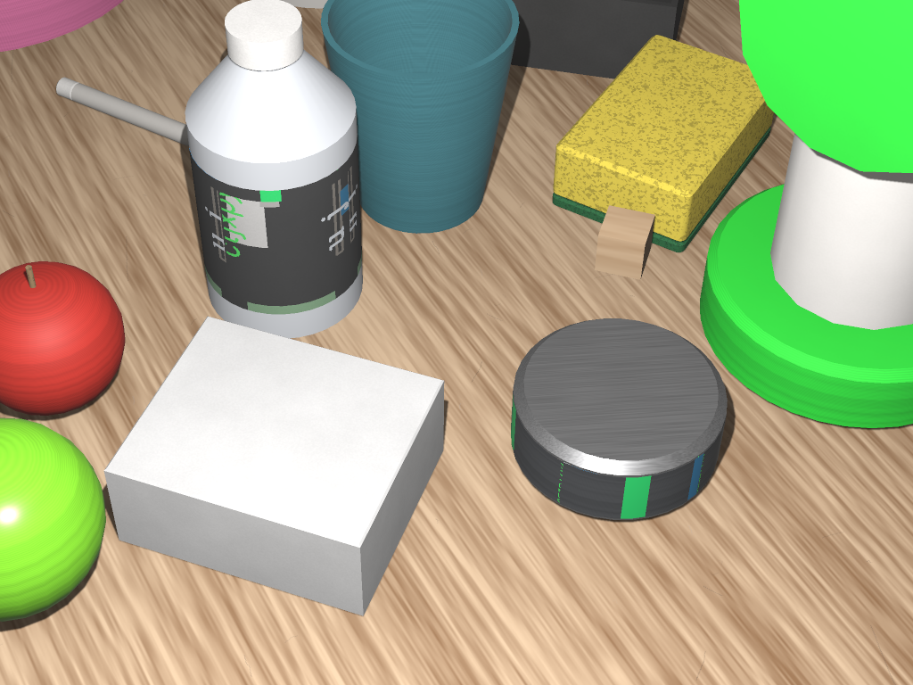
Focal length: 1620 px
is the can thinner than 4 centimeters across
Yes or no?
No.
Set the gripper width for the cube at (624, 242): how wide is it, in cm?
2.3
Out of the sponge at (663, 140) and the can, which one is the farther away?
sponge
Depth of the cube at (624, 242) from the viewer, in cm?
72.4
